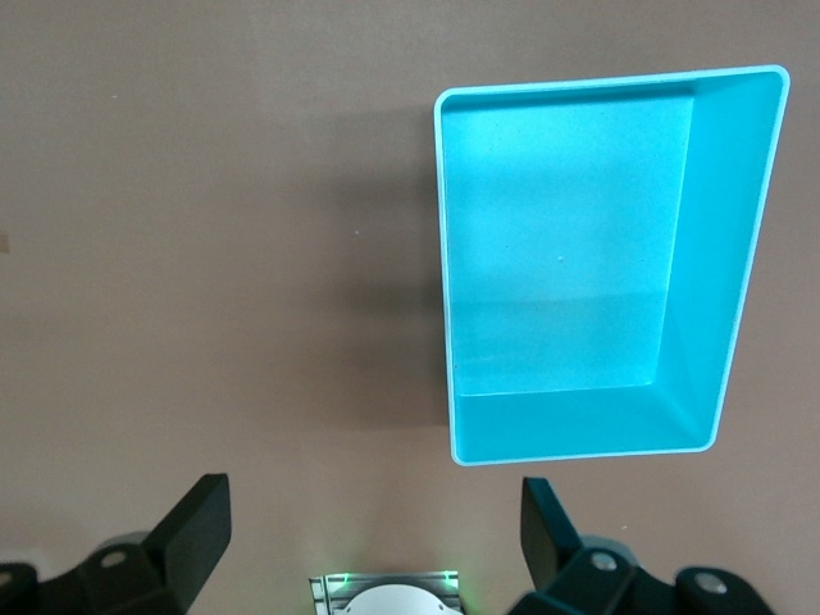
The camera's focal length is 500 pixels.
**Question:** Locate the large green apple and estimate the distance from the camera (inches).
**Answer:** no large green apple in view

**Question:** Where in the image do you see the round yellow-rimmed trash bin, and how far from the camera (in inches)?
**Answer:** not in frame

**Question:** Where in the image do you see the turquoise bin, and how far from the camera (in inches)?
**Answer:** <720, 256>, 16 inches

